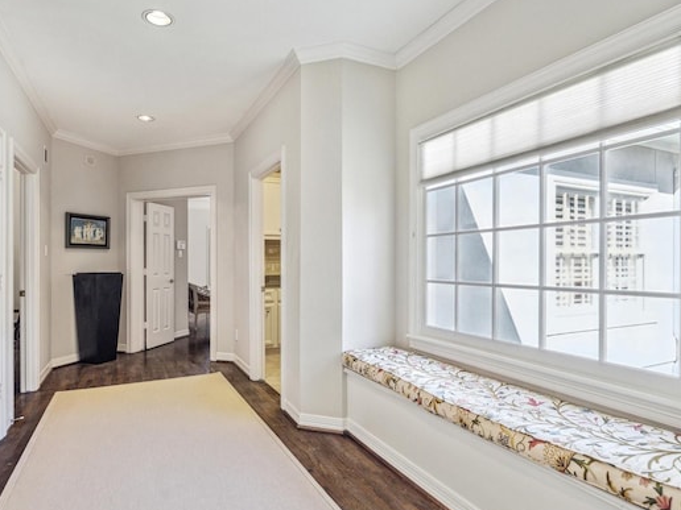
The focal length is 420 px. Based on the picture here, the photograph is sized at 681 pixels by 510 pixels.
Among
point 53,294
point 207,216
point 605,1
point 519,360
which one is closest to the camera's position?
point 605,1

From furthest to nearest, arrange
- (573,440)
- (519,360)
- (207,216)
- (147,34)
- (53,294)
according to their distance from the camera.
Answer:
(207,216) → (53,294) → (147,34) → (519,360) → (573,440)

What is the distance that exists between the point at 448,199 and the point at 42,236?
3695 millimetres

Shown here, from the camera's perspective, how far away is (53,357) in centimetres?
410

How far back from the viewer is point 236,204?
446 centimetres

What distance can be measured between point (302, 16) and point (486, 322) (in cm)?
202

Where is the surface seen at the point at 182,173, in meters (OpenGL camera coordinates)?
(-1.85, 0.95, -4.76)

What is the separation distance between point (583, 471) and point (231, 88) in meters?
3.32

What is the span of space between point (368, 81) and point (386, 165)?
57 centimetres

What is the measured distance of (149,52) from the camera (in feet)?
9.00

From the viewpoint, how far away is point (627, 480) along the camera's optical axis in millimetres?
1244

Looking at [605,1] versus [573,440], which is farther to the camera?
[605,1]

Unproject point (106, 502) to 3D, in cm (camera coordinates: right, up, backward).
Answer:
(-110, -116, -186)

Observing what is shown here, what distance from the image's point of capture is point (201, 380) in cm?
386

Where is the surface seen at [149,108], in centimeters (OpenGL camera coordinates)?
(-174, 133, -371)

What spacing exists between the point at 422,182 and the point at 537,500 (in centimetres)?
180

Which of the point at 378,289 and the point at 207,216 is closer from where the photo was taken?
the point at 378,289

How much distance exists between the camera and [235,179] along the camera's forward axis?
4.54 metres

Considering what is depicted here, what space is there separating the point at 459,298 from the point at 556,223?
71 cm

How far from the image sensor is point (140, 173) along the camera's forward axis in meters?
4.87

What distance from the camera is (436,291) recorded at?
2663 mm

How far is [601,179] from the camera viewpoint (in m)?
1.81

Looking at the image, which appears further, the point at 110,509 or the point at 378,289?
the point at 378,289
